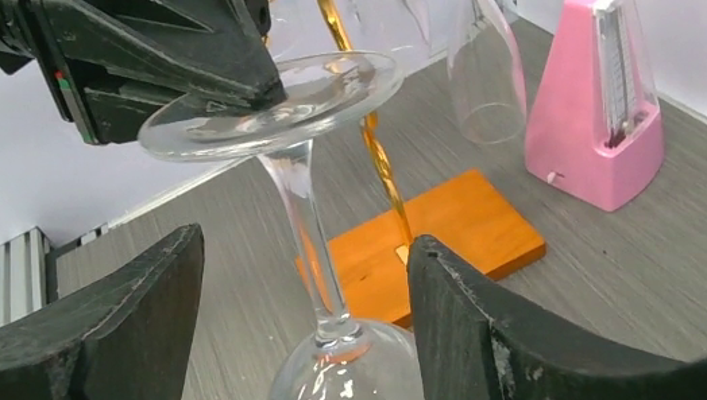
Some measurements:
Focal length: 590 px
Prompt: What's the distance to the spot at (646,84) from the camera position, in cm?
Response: roughly 53.2cm

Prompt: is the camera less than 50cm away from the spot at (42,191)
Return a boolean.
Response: false

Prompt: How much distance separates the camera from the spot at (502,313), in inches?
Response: roughly 3.7in

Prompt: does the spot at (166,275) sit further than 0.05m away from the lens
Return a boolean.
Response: true

